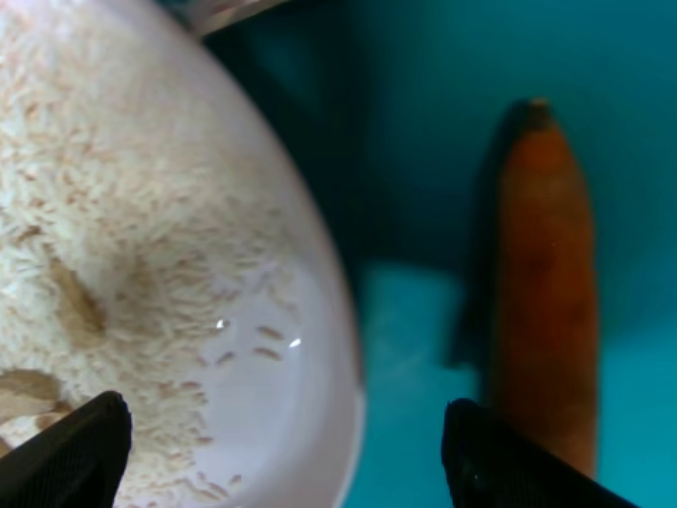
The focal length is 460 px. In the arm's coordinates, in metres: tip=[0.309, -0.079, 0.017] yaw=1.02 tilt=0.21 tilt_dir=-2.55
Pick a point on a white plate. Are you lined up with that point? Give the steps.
White plate: at (288, 404)
Where the gripper would land: (299, 363)
Gap right in the picture ~ -0.003 m
Gap up in the picture ~ -0.012 m
Picture right, in the arm's axes = (cos(yaw), sin(yaw)) = (cos(1.02), sin(1.02)) = (0.523, 0.852)
Picture up, in the arm's axes = (-sin(yaw), cos(yaw)) = (-0.852, 0.523)
Move = gap right * picture right + gap up * picture up = -0.003 * (0.523, 0.852) + (-0.012) * (-0.852, 0.523) = (0.009, -0.009) m
Target = tip + move = (0.309, -0.079) + (0.009, -0.009) = (0.318, -0.088) m
Length of the move = sqrt(0.009**2 + (-0.009)**2) = 0.013 m
Lined up (within 0.02 m)? 0.013 < 0.02, so yes
